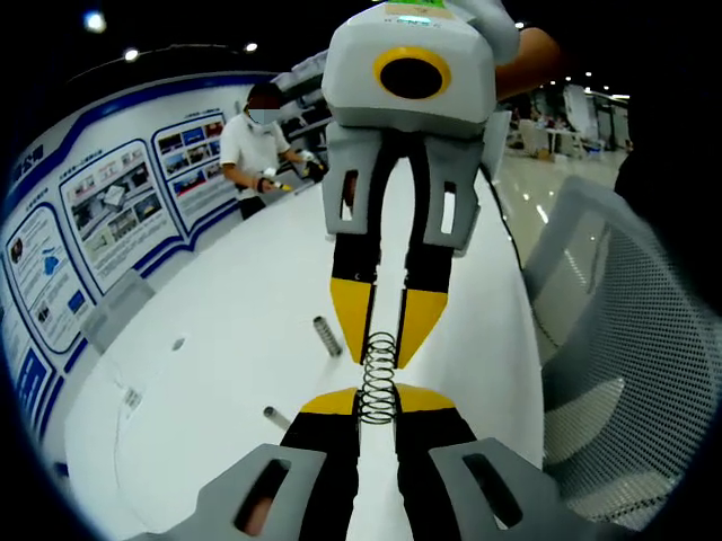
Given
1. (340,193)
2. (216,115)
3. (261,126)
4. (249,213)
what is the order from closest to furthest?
(340,193) → (261,126) → (249,213) → (216,115)

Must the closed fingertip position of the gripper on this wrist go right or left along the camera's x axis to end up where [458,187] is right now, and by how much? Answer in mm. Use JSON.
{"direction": "right", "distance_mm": 42}

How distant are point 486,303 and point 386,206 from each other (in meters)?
0.470

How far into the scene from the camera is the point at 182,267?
5.679ft

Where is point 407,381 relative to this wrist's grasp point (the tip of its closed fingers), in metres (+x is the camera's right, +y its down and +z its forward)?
(0.036, 0.048, 0.108)

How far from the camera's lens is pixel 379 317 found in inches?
12.31

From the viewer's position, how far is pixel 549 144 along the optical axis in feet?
10.525

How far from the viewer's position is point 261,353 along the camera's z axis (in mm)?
306

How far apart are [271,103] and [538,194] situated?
2.875 meters

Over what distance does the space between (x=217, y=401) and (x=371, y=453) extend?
8.70 inches

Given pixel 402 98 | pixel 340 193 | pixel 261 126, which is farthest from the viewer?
pixel 261 126

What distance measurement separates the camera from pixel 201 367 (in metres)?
0.303

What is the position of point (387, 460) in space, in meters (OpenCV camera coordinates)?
(0.016, 0.158, 0.160)

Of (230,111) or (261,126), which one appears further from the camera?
(230,111)

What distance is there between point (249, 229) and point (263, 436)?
0.942 meters

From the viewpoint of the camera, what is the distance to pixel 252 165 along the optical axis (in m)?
1.202

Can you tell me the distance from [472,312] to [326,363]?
187mm

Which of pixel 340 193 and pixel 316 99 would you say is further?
pixel 316 99

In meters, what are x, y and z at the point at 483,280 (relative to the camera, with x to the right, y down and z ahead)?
(0.165, 0.006, 0.315)

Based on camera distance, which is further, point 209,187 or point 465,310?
point 209,187

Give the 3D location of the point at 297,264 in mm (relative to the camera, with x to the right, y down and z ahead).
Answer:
(-157, -26, 512)

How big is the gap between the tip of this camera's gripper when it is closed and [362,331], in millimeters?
31

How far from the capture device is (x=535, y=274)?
0.283 m

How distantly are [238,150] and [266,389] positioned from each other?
53.83 inches

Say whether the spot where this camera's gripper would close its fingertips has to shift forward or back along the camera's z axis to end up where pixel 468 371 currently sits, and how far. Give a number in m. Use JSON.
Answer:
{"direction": "forward", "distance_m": 0.096}

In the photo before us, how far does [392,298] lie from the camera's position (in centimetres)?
33.8

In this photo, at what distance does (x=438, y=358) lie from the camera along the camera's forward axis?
0.236 m
